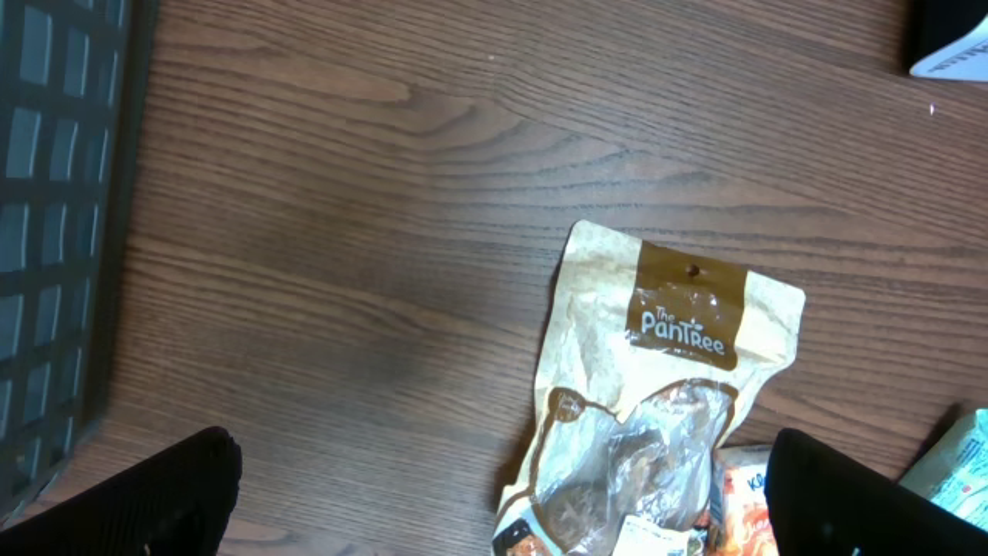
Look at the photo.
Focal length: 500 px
the beige snack pouch at pixel column 673, row 329 forward offset from the jaw tips along the gripper's axis (millimetres)	176
fingertip-to-beige snack pouch at pixel column 673, row 329 lateral offset (millimetres)	102 to the right
